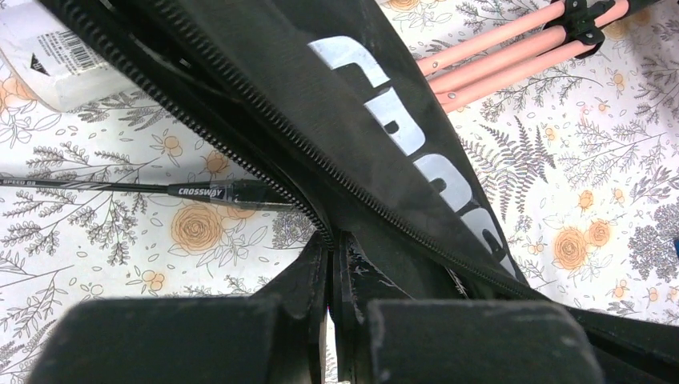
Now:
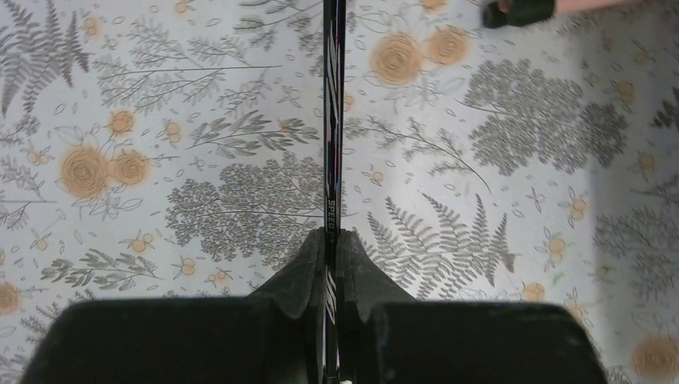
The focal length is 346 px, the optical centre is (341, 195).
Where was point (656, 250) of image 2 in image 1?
hidden
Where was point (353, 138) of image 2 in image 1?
hidden
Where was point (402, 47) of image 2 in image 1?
[199, 213]
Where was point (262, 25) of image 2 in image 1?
[38, 230]
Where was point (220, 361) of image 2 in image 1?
on the gripper
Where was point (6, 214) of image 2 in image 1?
out of view
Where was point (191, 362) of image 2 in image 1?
on the gripper
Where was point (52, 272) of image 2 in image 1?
out of view
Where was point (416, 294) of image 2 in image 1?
out of view
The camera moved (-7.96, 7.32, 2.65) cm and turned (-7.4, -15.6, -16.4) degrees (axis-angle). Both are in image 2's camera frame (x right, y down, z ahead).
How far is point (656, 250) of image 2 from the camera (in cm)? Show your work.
In image 1: hidden, so can't triangulate
Depth by eye ≈ 27.5 cm
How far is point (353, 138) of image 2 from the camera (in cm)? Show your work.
In image 1: hidden, so can't triangulate
Depth by eye ≈ 27.9 cm
